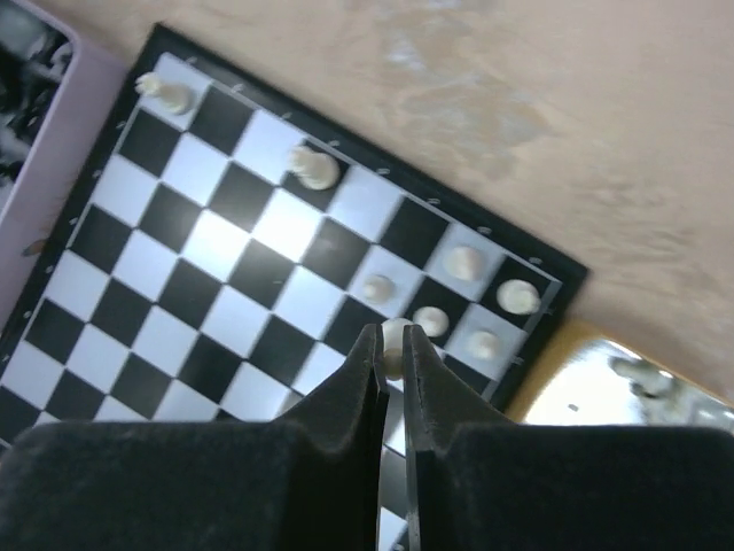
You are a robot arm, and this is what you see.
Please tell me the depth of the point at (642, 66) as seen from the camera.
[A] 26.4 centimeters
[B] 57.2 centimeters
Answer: A
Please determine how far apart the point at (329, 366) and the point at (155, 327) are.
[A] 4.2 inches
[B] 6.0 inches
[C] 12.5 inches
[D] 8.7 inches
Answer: A
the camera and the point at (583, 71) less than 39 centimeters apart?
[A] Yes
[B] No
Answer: A
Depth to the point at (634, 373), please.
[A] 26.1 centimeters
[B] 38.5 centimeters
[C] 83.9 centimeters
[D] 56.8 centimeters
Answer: A
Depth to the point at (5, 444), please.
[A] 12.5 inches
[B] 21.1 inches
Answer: A
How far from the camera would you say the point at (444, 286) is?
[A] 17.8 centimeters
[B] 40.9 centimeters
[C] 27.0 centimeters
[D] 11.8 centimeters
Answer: C
